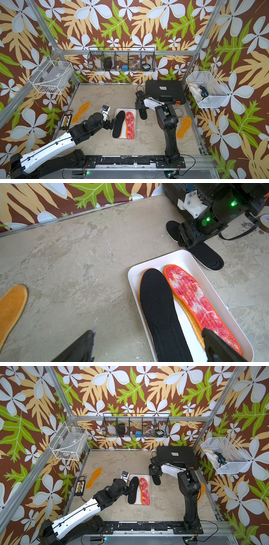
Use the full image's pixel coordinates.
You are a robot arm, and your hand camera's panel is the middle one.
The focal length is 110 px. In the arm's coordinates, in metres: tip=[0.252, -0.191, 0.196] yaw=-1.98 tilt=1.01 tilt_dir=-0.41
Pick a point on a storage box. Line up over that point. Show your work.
Storage box: at (180, 257)
Spot straight below the gripper: (149, 341)
Gap right in the image ≈ 0.093 m
Gap up in the image ≈ 0.212 m
Image right, in the arm's axes = (cos(yaw), sin(yaw)) = (cos(-1.98), sin(-1.98)) = (-0.398, -0.917)
Image up, in the arm's axes = (-sin(yaw), cos(yaw)) = (0.917, -0.398)
Move = gap right × image right + gap up × image up = 0.093 × (-0.398, -0.917) + 0.212 × (0.917, -0.398) = (0.157, -0.170) m
Target = tip + move = (0.252, -0.191) + (0.157, -0.170) = (0.409, -0.361) m
Length of the move = √(0.157² + (-0.170)²) = 0.231 m
Lined up before the move (within 0.02 m)? 0.231 ≥ 0.02, so no
